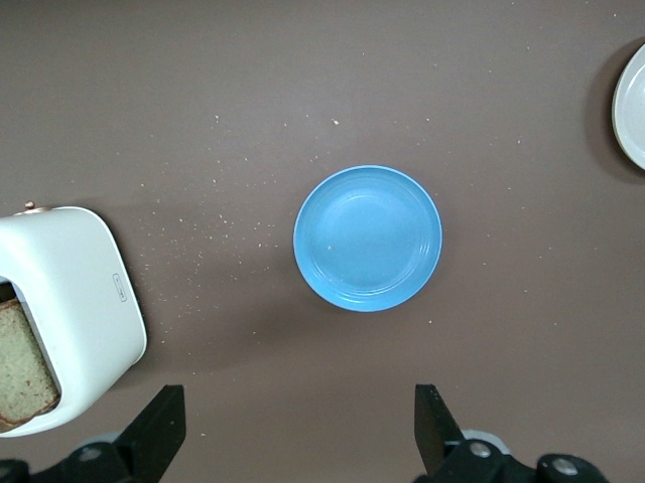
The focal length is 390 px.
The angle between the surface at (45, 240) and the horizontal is 88 deg.
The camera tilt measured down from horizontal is 80 deg.
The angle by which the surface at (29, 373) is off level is 89 deg.
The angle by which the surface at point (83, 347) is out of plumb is 10 deg.
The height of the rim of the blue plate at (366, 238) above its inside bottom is 1.6 cm.
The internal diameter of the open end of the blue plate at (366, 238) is 18.5 cm.
